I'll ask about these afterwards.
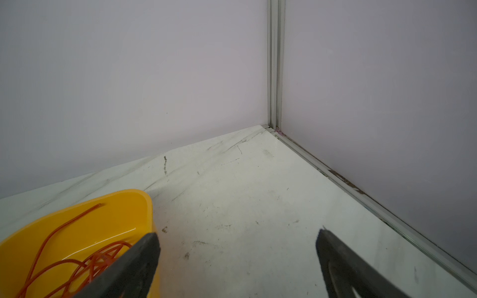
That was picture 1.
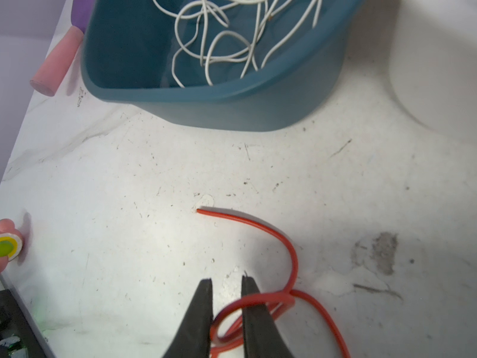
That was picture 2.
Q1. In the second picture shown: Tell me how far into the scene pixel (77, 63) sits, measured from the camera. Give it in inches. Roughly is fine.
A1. Pixel (77, 63) sits about 10 inches away.

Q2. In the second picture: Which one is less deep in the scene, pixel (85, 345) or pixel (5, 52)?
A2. Pixel (85, 345).

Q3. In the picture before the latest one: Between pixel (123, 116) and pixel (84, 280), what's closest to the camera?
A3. Pixel (84, 280) is closest.

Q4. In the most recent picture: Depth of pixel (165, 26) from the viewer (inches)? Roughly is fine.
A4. Roughly 7 inches from the viewpoint.

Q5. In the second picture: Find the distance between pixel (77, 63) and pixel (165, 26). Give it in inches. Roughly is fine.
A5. approx 8 inches

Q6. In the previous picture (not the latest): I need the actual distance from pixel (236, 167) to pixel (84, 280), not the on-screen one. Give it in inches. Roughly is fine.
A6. That's roughly 10 inches.

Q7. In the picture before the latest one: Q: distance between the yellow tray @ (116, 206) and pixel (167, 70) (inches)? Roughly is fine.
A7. About 11 inches apart.

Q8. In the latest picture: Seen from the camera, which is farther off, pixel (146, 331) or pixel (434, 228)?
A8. Pixel (146, 331) sits farther back.

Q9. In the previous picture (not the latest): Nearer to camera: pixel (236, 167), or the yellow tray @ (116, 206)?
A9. The yellow tray @ (116, 206) is closer to the camera.

